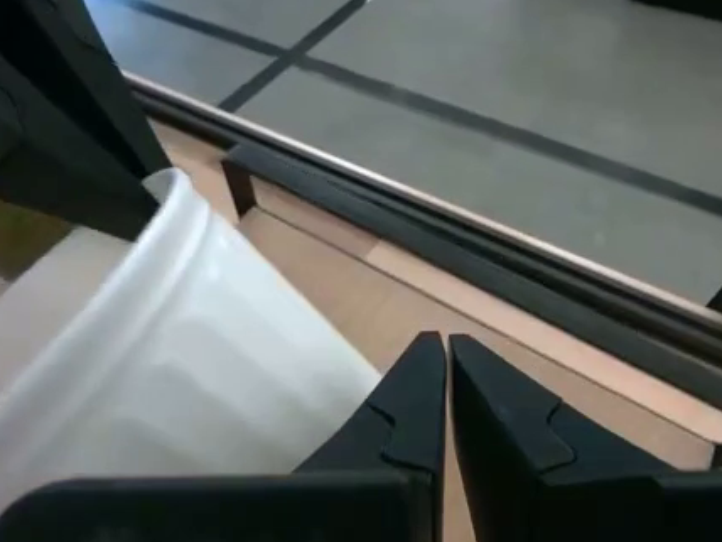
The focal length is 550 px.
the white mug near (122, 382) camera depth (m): 0.10
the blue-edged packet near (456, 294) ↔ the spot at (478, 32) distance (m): Not in the image.
